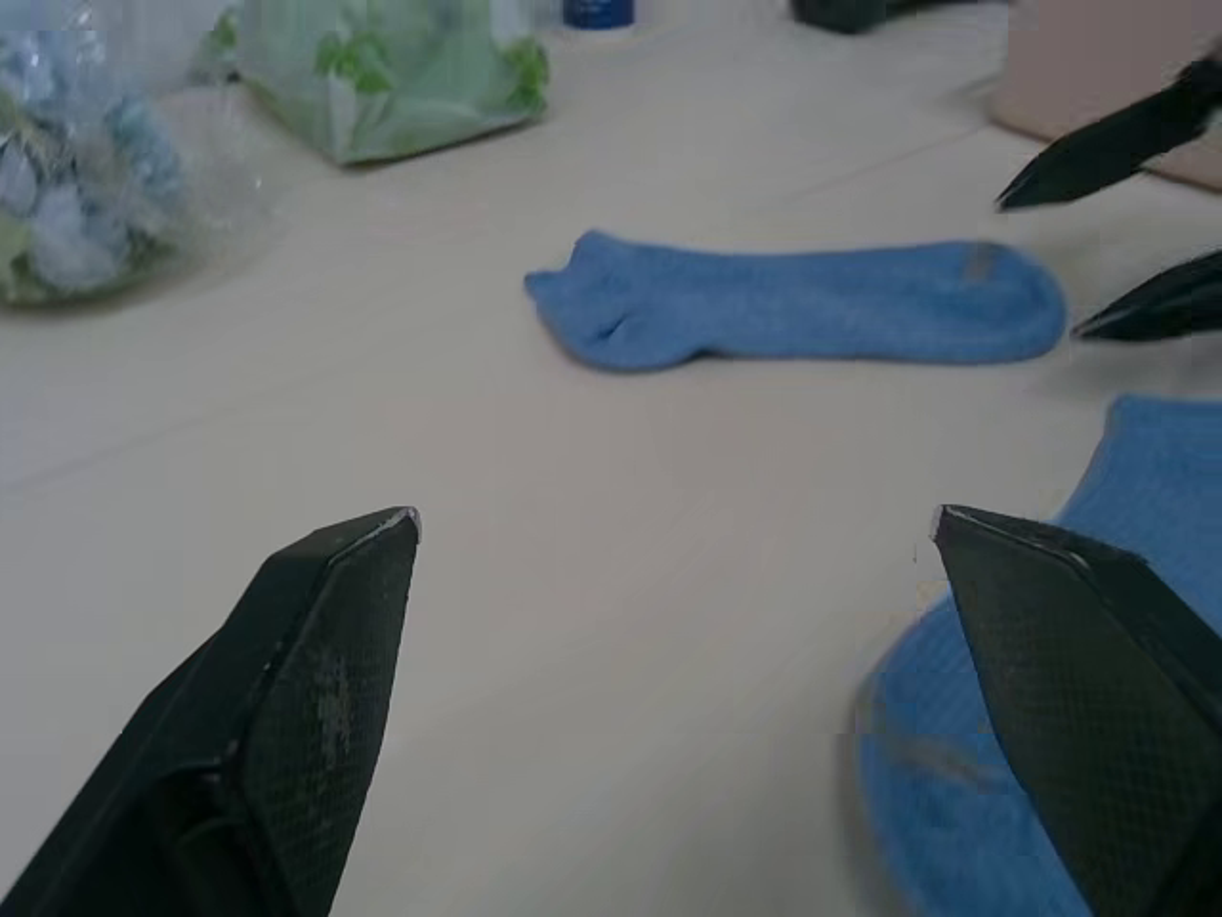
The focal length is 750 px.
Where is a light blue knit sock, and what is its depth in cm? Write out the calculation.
Location: (631, 306)
Edge pixels: (535, 299), (1063, 313)
Span in the image = √((1063 − 535)² + (313 − 299)²) = 528 px
True span ≈ 21.1 cm
Depth = focal length × true span ÷ span in the image = 750 × 21.1 ÷ 528 = 30.0 cm
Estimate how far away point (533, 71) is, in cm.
45.4
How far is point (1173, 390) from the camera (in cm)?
26.3
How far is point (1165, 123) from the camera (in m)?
0.262
